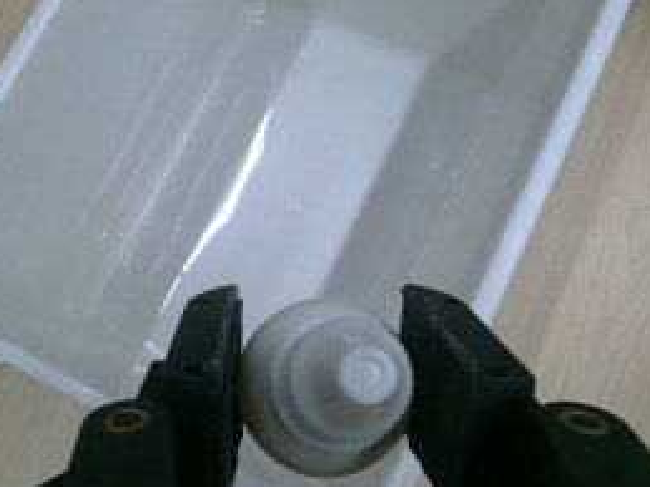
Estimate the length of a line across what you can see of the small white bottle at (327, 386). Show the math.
Actual span ≈ 2.8 cm
Opposite edges: (327, 299), (327, 478)
Apparent span = 478 − 299 = 179 px
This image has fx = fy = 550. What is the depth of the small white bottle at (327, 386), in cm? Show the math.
Depth = focal length × actual span / apparent span = 550 × 2.8 / 179 = 8.6 cm
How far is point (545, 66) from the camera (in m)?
0.228
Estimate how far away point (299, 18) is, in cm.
32.0
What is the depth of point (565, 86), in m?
0.172
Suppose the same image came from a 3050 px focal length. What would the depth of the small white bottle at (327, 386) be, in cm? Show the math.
Depth = focal length × actual span / apparent span = 3050 × 2.8 / 179 = 47.7 cm
